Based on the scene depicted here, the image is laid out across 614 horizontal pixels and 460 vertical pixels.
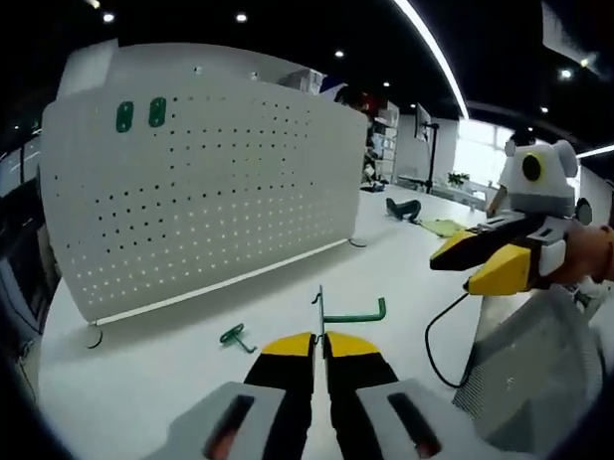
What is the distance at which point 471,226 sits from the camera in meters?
0.88

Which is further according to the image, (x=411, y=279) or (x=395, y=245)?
(x=395, y=245)

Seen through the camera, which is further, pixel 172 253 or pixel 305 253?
pixel 305 253

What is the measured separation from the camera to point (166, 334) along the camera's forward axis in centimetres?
24.3

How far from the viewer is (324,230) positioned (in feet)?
1.75

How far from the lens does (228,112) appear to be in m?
0.28

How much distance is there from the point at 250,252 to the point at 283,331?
173mm

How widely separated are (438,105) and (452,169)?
5.685 feet

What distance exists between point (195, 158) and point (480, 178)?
18.880ft

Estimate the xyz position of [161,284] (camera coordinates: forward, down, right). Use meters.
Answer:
(0.289, 0.092, -0.250)

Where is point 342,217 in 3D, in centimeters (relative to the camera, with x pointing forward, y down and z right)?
(56.9, -3.6, 9.8)

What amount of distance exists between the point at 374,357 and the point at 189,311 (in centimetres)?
33.6

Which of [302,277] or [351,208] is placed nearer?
[302,277]

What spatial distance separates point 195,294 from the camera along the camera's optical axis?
0.34 metres

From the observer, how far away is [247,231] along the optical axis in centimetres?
38.3

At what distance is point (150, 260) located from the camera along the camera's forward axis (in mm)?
267

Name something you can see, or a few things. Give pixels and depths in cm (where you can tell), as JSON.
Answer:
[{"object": "small green hook", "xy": [234, 337], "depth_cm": 26.2}, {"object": "black cable", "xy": [426, 338]}, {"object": "yellow-green sheet", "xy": [444, 228], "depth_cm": 77.0}]

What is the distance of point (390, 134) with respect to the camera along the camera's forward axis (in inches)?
167.71
